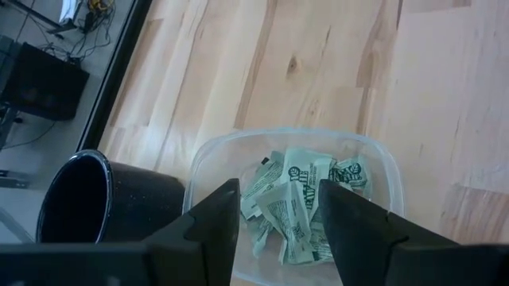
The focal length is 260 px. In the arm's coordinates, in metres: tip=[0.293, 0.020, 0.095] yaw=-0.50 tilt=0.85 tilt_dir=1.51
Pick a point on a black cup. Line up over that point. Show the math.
Black cup: pixel (112, 201)
Going straight down, the gripper lands at: (327, 216)
Gap right in the image ≈ -0.131 m
Gap up in the image ≈ 0.008 m
Image right, in the arm's axes = (cos(yaw), sin(yaw)) = (cos(-0.50), sin(-0.50)) = (0.878, -0.479)
Image up, in the arm's axes = (-sin(yaw), cos(yaw)) = (0.479, 0.878)
Move = gap right · image right + gap up · image up = -0.131 · (0.878, -0.479) + 0.008 · (0.479, 0.878) = (-0.111, 0.070) m
New position = tip + move = (0.293, 0.020) + (-0.111, 0.070) = (0.182, 0.090) m
Distance to move = √((-0.111)² + 0.070²) = 0.131 m
Lined up already (within 0.02 m)? 0.131 ≥ 0.02, so no
